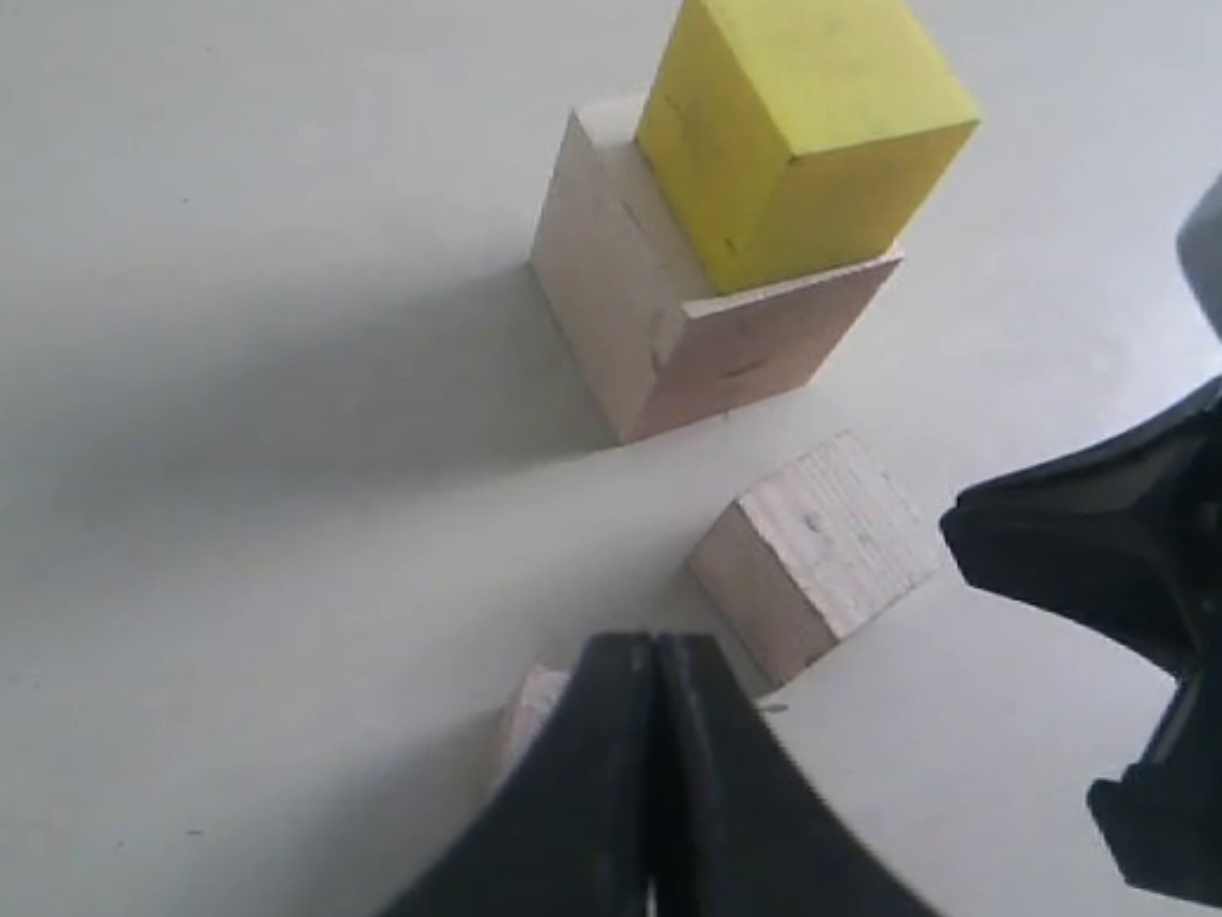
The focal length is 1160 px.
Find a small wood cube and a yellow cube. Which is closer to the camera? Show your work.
Small wood cube: at (670, 350), depth: about 34.2 cm
Yellow cube: at (807, 114), depth: about 28.8 cm
Comparison: 28.8 < 34.2
Answer: yellow cube
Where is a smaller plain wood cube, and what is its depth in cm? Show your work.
Location: (823, 544)
Edges: (726, 616), (896, 492)
Size in pixels = sqrt((896 - 726)^2 + (616 - 492)^2) = 210 px
Physical size: about 6.6 cm
Distance = focal length * physical size / size in pixels = 1160 * 6.6 / 210 = 36.5 cm
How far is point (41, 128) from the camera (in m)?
0.391
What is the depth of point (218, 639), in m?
0.328
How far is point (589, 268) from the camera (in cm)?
37.4
